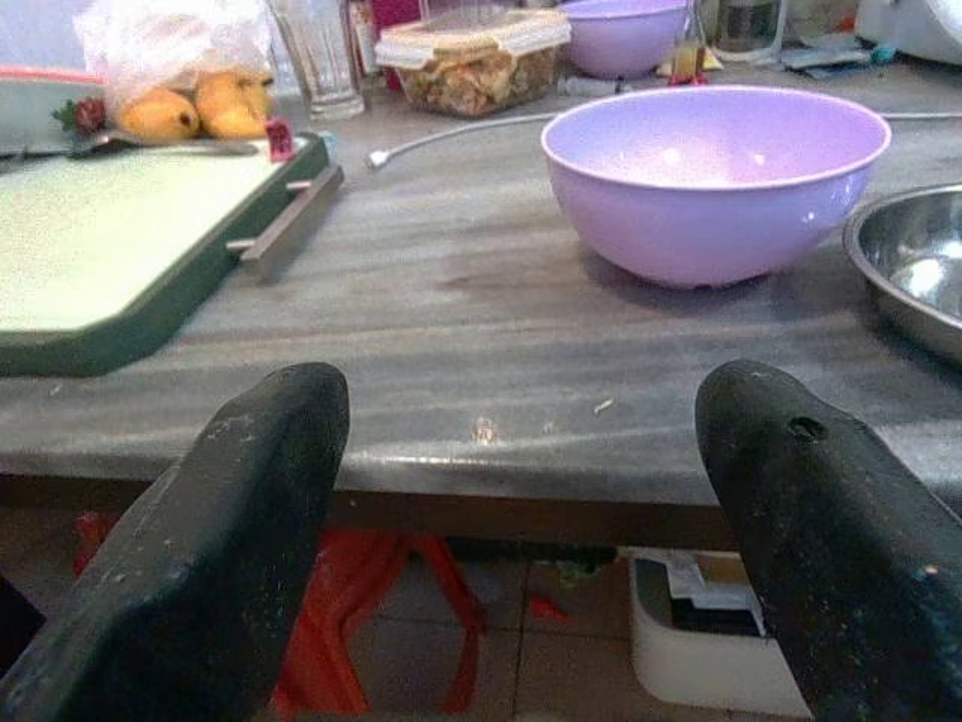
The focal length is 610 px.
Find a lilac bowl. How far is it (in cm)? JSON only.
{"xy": [639, 196], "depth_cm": 22.4}
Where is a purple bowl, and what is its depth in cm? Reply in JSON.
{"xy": [623, 38], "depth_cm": 57.2}
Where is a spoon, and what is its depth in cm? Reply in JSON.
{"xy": [105, 142], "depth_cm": 49.4}
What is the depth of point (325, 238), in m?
0.364
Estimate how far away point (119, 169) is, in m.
0.458
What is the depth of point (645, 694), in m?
0.813
